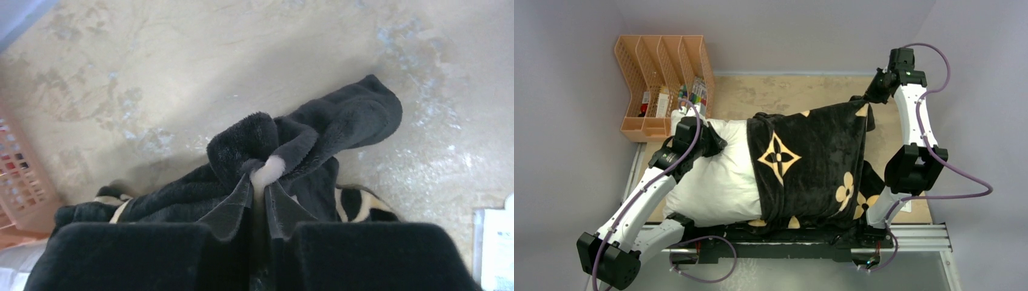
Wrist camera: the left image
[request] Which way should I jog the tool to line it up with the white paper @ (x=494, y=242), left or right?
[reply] It's right for the white paper @ (x=494, y=242).
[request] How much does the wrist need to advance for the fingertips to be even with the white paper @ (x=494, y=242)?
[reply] 0.026 m from the fingertips.
